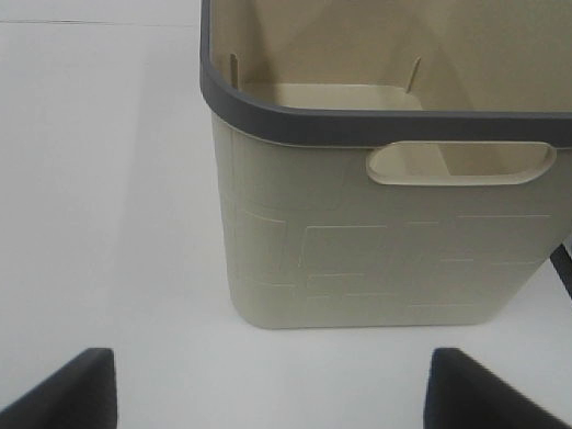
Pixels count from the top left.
Projected onto the approach axis, the distance from the fingertips to the beige basket at pixel <403, 243> comes to eighteen centimetres.
The off-center distance of the beige basket at pixel <403, 243> from the gripper centerline is eight centimetres right.
